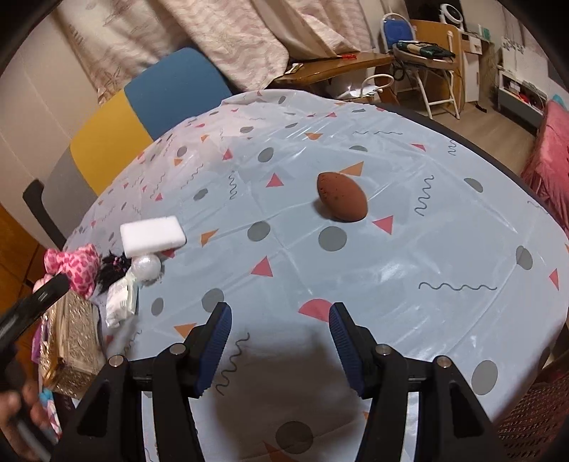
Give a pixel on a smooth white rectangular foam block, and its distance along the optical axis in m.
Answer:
[153,234], 0.282 m

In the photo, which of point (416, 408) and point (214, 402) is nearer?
point (416, 408)

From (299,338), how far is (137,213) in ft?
1.571

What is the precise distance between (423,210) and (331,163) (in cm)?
14.7

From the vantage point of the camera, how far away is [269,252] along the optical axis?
0.249m

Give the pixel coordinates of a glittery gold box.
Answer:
[72,343]

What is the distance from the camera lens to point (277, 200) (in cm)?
29.0

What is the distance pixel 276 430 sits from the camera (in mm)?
136

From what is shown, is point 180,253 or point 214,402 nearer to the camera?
point 214,402

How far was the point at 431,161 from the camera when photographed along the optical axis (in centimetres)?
23.5

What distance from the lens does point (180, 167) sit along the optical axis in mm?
425

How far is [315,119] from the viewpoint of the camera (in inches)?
14.97

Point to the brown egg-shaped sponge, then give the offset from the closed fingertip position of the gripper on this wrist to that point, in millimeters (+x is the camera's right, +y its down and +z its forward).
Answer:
(341,201), offset (62, -84, 86)

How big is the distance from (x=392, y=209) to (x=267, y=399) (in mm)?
232

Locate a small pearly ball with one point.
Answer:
[145, 267]

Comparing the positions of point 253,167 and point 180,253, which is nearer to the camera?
point 180,253

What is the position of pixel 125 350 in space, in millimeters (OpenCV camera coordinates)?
(-232, 154, 239)

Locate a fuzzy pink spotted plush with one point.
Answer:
(80, 265)

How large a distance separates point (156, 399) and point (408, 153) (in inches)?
14.16

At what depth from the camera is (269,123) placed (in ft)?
1.408

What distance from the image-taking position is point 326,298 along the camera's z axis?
0.195 meters

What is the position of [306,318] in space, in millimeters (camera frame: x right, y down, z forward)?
(24, 64, 191)
